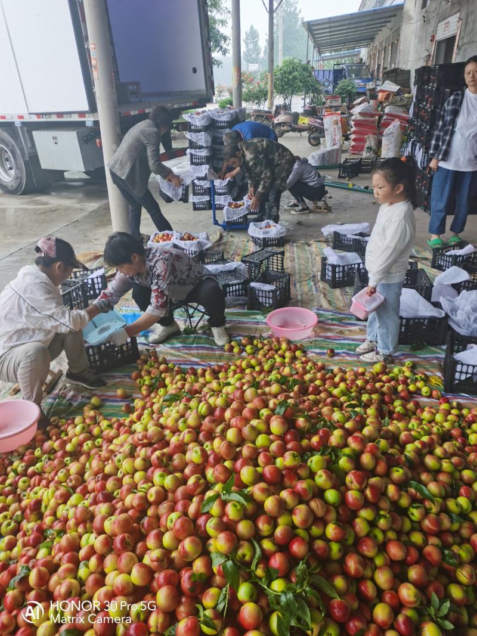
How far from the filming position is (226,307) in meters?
4.73

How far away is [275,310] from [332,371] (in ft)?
3.23

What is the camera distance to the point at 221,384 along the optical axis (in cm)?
283

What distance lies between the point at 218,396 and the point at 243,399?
8.7 inches

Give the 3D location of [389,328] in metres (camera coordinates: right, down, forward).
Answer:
(1.19, 0.08, 3.46)

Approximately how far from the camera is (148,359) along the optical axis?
3.76 meters

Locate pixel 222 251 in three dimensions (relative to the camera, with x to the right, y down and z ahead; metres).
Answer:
(-0.23, -0.95, 6.20)

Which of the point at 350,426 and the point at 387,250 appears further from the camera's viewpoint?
the point at 387,250

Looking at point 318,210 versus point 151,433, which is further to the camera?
point 318,210

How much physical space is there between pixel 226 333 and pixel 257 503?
8.18 ft

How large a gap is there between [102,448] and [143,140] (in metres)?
4.40

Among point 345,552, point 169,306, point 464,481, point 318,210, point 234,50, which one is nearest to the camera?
point 345,552

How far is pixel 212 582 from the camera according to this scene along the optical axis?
4.88 ft

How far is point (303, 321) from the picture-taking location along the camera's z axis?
13.6ft

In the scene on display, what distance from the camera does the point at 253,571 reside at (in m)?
1.48

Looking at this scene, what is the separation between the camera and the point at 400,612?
4.91ft

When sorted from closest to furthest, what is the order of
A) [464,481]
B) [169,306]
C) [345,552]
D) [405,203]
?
1. [345,552]
2. [464,481]
3. [405,203]
4. [169,306]

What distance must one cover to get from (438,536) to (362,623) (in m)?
0.52

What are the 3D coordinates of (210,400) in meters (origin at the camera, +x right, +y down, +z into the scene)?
(-0.15, 0.45, 2.38)

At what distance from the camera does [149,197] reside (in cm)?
601

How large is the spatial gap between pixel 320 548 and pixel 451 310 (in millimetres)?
2824

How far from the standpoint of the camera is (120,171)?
5.78 m

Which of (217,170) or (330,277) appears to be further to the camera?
(217,170)
